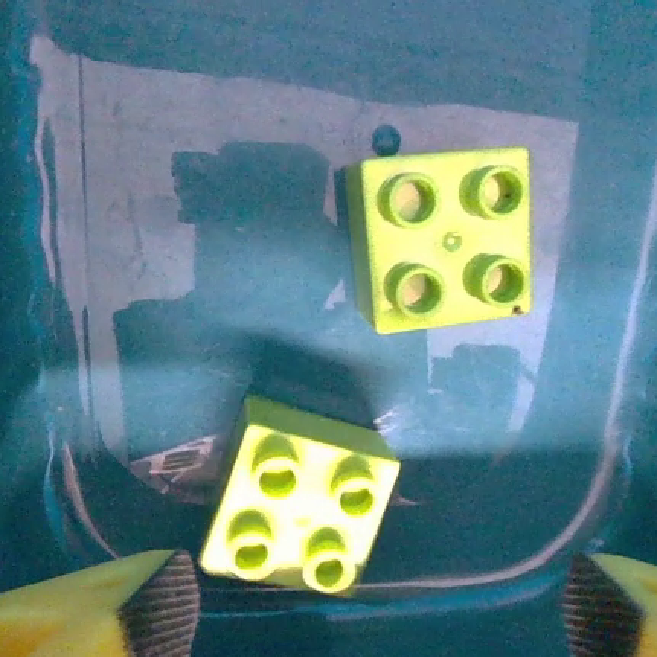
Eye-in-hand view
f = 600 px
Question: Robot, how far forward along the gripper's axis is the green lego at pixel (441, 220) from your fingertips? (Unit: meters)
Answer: About 0.043 meters along the axis.

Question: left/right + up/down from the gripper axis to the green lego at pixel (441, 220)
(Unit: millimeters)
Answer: It's 11 millimeters to the right and 47 millimeters up in the gripper's frame.

